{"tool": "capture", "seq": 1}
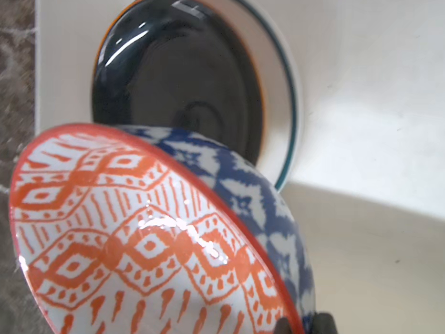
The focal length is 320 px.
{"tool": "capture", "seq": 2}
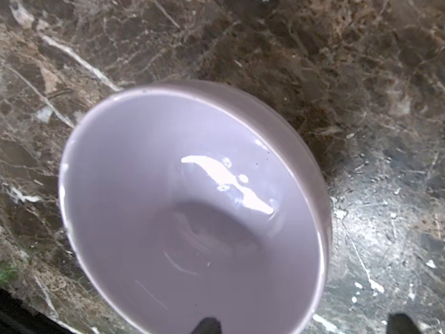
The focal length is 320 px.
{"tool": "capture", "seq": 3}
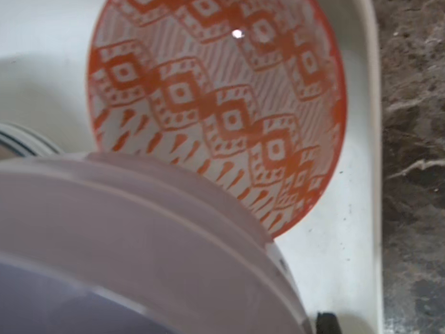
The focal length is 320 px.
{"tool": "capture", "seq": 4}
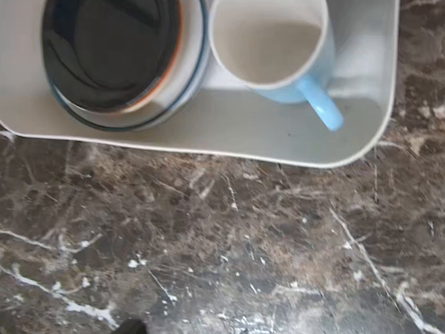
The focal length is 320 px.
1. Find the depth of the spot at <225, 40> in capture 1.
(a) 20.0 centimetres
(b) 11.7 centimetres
a
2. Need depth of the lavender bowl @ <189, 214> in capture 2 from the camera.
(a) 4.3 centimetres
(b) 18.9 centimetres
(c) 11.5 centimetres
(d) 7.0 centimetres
b
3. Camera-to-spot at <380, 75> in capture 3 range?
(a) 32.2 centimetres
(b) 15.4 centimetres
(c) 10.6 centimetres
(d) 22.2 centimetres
b
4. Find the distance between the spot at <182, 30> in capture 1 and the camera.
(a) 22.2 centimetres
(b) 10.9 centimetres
a
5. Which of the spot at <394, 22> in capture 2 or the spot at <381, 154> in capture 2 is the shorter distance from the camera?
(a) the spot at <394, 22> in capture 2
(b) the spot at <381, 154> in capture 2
a
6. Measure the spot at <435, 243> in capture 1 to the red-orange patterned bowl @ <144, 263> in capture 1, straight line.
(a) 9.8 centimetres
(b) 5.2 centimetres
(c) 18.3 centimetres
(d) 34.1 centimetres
c
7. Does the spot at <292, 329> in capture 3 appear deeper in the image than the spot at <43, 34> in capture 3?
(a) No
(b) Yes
a
